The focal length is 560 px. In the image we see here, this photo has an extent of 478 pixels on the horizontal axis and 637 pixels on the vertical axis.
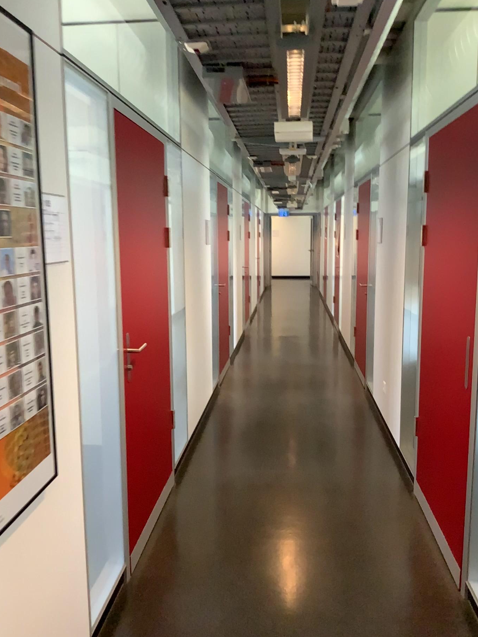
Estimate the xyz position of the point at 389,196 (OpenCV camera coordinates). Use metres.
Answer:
(1.11, -0.90, 4.12)

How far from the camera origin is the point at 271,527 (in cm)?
305

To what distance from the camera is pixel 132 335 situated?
8.81ft

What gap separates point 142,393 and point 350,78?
183 centimetres

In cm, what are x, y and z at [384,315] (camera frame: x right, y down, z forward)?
(112, -3, 430)

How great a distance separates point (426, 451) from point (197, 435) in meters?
1.99

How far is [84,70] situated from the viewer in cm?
200

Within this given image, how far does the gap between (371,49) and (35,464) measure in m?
1.94

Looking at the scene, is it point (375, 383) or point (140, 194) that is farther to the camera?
point (375, 383)

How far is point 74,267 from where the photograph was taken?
6.59 ft

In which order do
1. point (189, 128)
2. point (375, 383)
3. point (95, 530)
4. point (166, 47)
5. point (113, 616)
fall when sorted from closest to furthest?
1. point (95, 530)
2. point (113, 616)
3. point (166, 47)
4. point (189, 128)
5. point (375, 383)

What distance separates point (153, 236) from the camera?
117 inches

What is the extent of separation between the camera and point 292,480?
3631 millimetres

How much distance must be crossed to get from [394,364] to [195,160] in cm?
219

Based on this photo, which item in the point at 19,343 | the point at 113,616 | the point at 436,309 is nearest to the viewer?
the point at 19,343

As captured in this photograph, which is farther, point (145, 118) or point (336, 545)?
point (336, 545)

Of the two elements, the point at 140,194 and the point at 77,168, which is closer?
the point at 77,168

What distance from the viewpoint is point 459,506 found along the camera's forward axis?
96.0 inches

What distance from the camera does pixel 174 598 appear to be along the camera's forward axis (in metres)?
2.47

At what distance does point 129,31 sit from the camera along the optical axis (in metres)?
3.74

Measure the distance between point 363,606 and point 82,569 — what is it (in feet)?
3.97

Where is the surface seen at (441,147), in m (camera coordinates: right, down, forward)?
(0.93, -0.79, 2.55)

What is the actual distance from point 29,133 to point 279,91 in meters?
1.55
